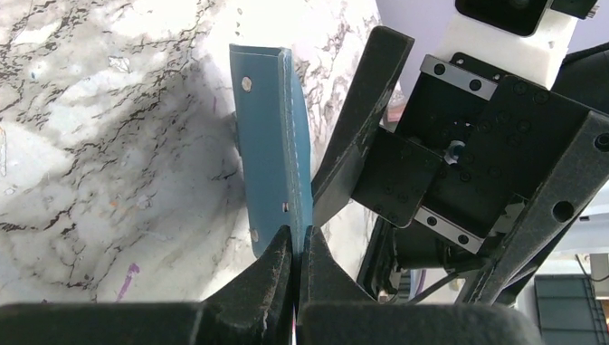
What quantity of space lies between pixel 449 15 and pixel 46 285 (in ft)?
2.060

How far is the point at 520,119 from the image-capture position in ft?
0.603

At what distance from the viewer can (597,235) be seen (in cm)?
35.0

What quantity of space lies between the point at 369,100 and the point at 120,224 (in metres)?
0.133

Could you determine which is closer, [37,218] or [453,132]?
[37,218]

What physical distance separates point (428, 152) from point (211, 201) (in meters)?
0.129

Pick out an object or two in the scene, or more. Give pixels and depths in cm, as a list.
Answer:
- marble table [69, 99]: 17.2 cm
- teal card holder [270, 136]: 14.4 cm

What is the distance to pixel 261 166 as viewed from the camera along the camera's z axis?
0.152 metres

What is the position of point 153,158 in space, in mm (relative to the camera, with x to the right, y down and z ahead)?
(-78, -7, 205)

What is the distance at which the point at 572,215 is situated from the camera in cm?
15.9

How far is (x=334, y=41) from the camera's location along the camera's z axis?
1.438ft

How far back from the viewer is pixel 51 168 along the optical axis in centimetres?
16.1

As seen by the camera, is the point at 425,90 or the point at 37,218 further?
the point at 425,90

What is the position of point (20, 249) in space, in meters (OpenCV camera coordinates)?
(-0.105, 0.029, 0.147)

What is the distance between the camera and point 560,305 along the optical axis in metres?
2.310

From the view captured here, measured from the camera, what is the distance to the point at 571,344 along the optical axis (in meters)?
2.120

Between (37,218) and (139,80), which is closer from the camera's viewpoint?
(37,218)

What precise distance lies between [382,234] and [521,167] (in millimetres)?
292
